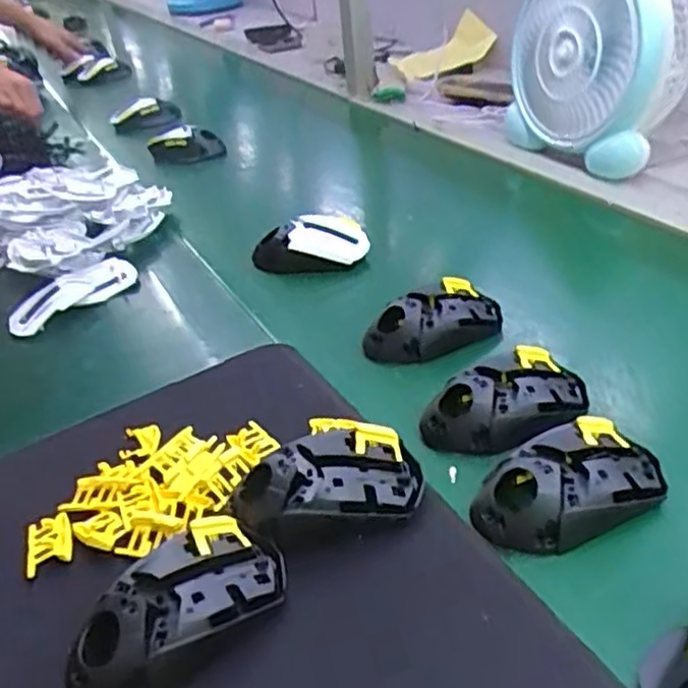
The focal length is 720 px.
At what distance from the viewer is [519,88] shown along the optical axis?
0.908 m

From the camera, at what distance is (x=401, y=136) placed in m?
1.064

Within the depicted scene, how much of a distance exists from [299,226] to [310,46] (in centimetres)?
94.4

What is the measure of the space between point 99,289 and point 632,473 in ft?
1.739

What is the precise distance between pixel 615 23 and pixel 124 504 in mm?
737

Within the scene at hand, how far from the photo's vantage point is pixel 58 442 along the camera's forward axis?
0.537 m

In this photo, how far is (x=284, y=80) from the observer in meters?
1.405

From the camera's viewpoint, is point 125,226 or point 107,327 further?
point 125,226

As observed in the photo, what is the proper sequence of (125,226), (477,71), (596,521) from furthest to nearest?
1. (477,71)
2. (125,226)
3. (596,521)

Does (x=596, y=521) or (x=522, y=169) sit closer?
(x=596, y=521)

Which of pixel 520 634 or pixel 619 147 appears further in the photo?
pixel 619 147

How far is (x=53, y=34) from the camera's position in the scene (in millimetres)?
1440

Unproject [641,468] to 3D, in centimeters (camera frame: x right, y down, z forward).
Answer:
(17.7, 7.4, 42.9)

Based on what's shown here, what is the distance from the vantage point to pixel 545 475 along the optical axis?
0.409 meters

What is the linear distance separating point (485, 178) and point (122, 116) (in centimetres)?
65.3

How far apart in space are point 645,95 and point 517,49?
0.184 meters

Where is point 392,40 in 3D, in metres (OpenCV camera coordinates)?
(0.106, -0.664, 1.574)

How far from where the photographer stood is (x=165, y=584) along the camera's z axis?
37.0 cm

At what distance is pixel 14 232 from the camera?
0.793m

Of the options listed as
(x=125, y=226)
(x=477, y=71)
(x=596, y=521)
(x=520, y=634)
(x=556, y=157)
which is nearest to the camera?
(x=520, y=634)

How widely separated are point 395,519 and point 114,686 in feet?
0.552

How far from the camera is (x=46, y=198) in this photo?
81.2 centimetres

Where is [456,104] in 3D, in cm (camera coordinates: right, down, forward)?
(18.1, -38.6, 115.9)
